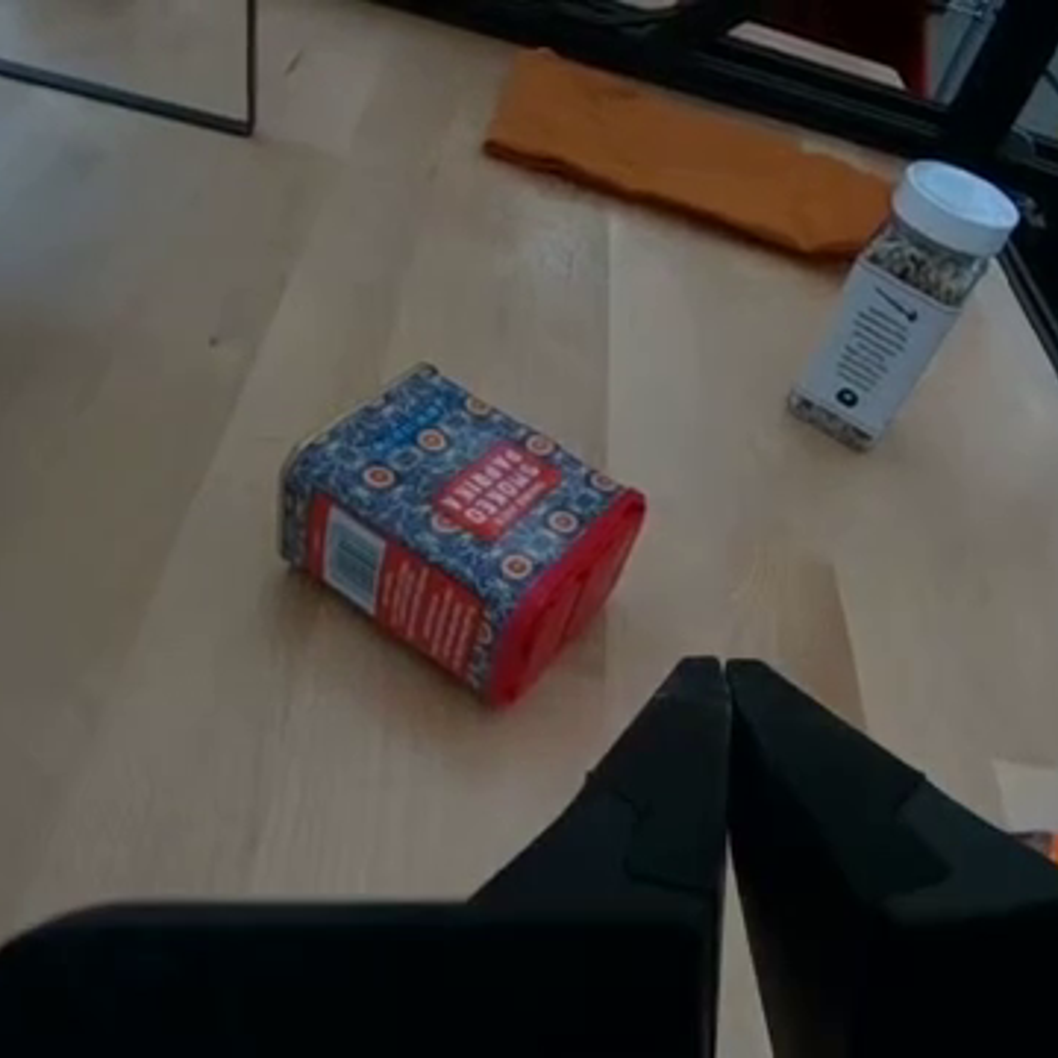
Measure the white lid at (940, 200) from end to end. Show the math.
True size ≈ 4.3 cm
Opposite edges: (900, 180), (1008, 234)
Apparent size = √((1008 − 900)² + (234 − 180)²) = 121 px
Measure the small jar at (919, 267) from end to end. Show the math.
True size ≈ 10.9 cm
Opposite edges: (827, 430), (972, 177)
Apparent size = √((972 − 827)² + (430 − 177)²) = 292 px
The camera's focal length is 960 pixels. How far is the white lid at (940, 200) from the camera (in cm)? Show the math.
Distance = focal length × true size ÷ apparent size = 960 × 4.3 ÷ 121 = 34.1 cm
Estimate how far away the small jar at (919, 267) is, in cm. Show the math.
Distance = focal length × true size ÷ apparent size = 960 × 10.9 ÷ 292 = 35.8 cm
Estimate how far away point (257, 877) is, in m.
0.218
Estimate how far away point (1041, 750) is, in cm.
31.7
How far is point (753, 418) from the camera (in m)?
0.395
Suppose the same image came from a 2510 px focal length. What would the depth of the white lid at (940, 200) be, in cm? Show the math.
Distance = focal length × true size ÷ apparent size = 2510 × 4.3 ÷ 121 = 89.2 cm
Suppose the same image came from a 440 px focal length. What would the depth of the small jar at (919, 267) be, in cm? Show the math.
Distance = focal length × true size ÷ apparent size = 440 × 10.9 ÷ 292 = 16.4 cm
